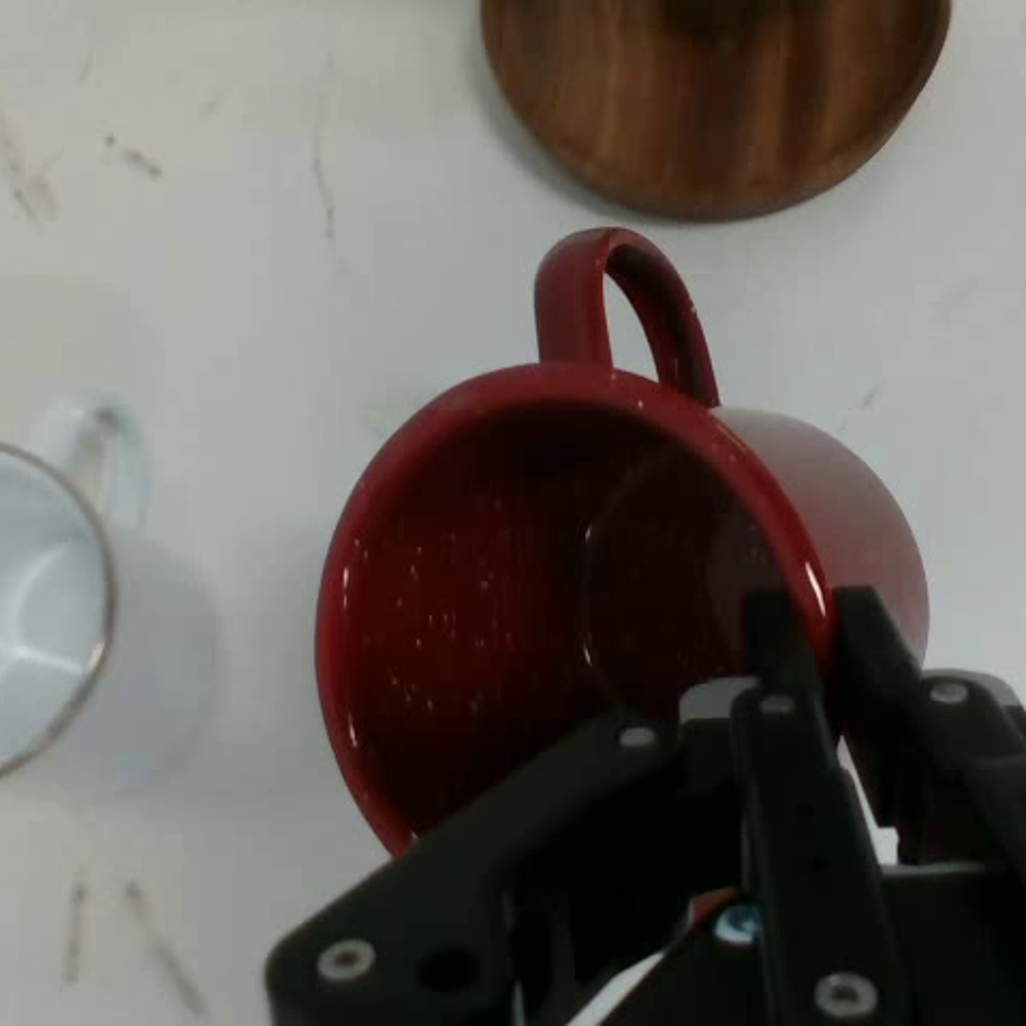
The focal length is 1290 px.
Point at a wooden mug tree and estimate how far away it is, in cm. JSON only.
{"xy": [687, 107], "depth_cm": 38.4}
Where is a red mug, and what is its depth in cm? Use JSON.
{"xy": [550, 550], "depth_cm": 26.0}
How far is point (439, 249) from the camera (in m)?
0.392
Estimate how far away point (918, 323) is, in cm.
37.4
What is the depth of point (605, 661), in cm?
27.1
